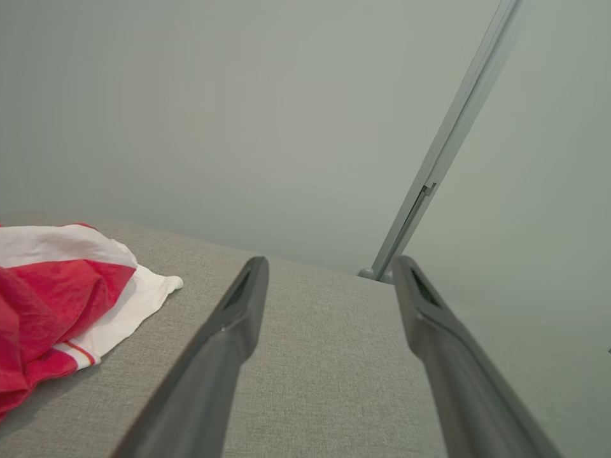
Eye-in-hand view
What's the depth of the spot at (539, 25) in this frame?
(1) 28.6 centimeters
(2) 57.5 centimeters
2
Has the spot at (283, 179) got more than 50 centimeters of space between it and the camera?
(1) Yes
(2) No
1
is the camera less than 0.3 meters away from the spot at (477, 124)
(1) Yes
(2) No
2
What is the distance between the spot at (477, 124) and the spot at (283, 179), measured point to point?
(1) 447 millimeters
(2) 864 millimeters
1
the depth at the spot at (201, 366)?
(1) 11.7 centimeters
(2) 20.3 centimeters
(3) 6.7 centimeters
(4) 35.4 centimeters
3
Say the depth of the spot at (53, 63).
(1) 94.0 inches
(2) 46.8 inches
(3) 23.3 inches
3
